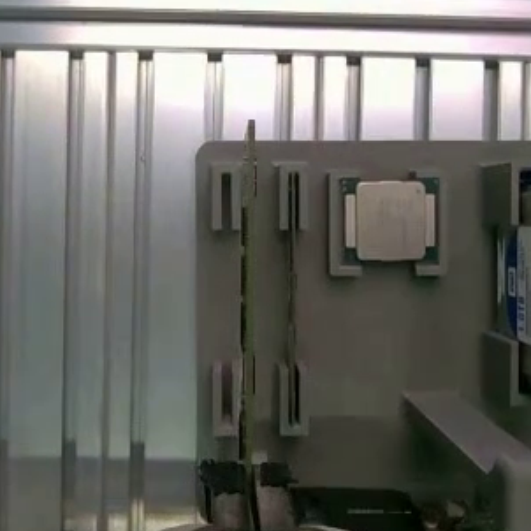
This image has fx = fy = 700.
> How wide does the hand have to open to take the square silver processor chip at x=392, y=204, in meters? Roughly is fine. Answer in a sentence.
The physical width of the square silver processor chip at x=392, y=204 comes out to 0.04 m.
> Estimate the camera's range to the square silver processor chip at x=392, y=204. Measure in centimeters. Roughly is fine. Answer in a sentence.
In this image, the depth of the square silver processor chip at x=392, y=204 is roughly 38 cm.
